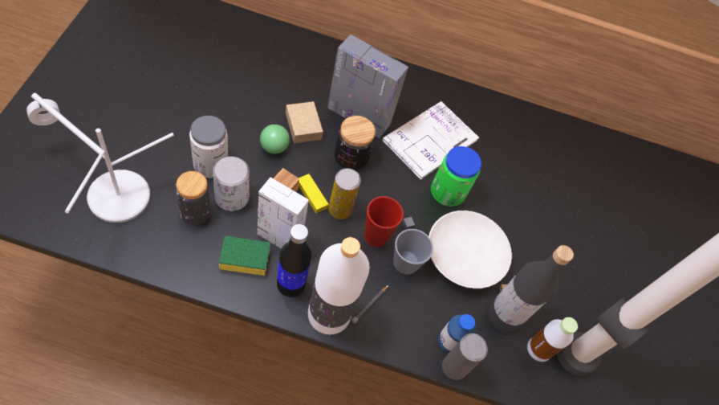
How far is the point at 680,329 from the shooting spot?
4.673 ft

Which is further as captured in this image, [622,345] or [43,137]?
[43,137]

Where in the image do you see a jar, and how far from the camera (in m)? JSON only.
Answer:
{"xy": [192, 198], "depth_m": 1.276}

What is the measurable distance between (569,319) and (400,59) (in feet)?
2.699

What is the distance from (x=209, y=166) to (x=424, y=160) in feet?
1.649

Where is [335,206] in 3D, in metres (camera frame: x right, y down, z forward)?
(-0.051, 0.010, 1.391)

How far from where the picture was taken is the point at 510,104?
5.537ft

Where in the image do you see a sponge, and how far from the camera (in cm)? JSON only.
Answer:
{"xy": [244, 255], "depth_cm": 131.6}

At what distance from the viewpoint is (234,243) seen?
132.6 cm

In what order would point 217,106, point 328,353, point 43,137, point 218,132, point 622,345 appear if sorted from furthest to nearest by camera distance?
point 328,353, point 217,106, point 43,137, point 218,132, point 622,345

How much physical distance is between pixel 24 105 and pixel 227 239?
58.3cm

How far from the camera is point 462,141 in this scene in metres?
1.586

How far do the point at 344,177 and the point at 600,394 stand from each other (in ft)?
2.257

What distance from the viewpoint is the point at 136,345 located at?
6.540ft

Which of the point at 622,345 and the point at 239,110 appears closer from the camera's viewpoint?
the point at 622,345

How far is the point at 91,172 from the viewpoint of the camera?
1.161m

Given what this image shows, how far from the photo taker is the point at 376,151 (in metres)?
1.543

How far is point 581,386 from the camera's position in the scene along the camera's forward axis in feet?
4.334

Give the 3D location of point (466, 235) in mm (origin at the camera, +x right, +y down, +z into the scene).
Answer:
(243, 75, 1457)

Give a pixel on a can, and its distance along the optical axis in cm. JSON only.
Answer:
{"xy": [231, 183], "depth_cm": 131.0}
